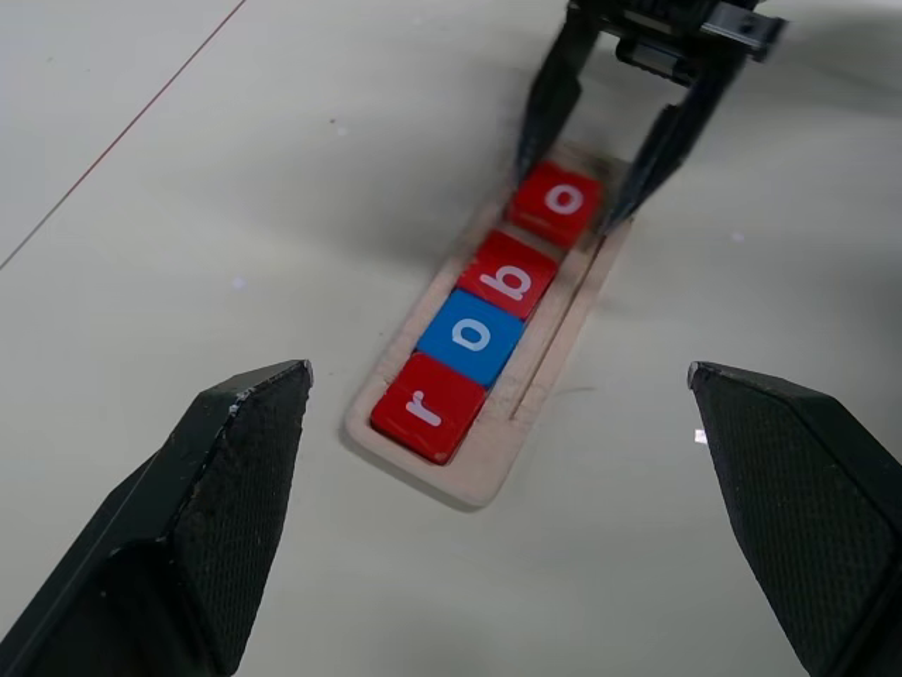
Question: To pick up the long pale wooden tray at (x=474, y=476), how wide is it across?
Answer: ~6.0 cm

